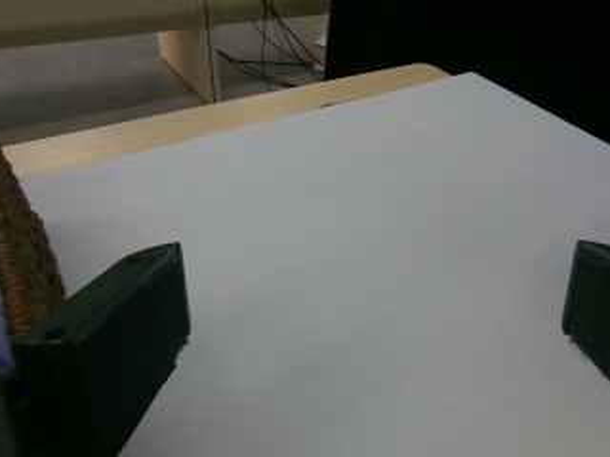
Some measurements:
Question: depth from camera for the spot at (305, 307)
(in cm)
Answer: 30.7

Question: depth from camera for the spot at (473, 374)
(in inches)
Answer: 10.7

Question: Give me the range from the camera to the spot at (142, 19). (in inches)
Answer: 59.7

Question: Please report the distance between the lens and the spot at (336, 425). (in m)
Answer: 0.246

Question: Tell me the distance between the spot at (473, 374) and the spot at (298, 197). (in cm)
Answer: 21.7

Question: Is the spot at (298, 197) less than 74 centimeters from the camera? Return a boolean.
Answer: true

